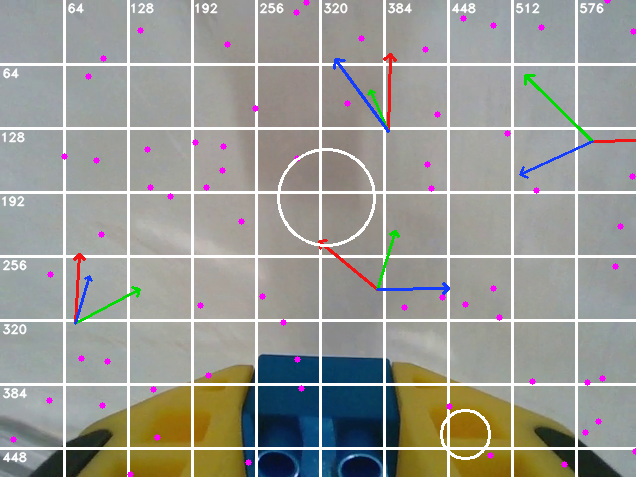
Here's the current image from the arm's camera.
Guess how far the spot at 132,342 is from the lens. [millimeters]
135
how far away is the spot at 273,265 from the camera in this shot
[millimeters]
121
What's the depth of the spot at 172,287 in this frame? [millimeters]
128
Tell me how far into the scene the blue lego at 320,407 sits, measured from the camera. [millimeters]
72
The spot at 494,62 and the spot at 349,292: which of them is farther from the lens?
spot at 349,292
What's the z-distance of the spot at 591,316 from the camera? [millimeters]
113
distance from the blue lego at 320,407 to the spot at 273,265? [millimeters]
56
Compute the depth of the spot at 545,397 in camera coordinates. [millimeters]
120
